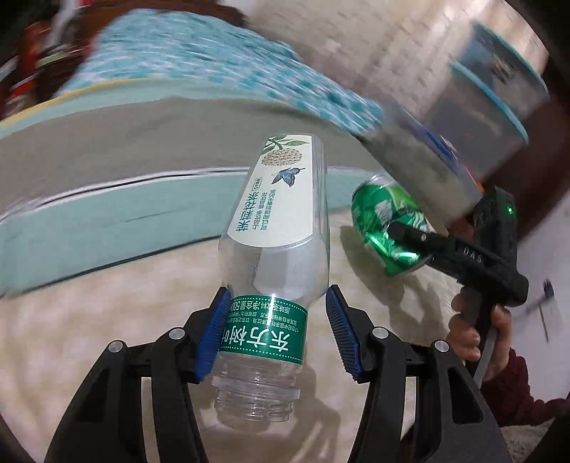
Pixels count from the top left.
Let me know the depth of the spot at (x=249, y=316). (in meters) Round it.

That's 0.09 m.

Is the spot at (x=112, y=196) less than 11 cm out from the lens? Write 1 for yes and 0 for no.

0

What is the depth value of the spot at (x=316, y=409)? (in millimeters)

Its depth is about 128 mm.

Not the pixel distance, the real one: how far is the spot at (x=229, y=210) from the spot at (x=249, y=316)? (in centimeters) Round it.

Roughly 13 cm in a straight line.

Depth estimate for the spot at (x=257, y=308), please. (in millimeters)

Close to 95 mm.

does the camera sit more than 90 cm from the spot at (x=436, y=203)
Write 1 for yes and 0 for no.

0

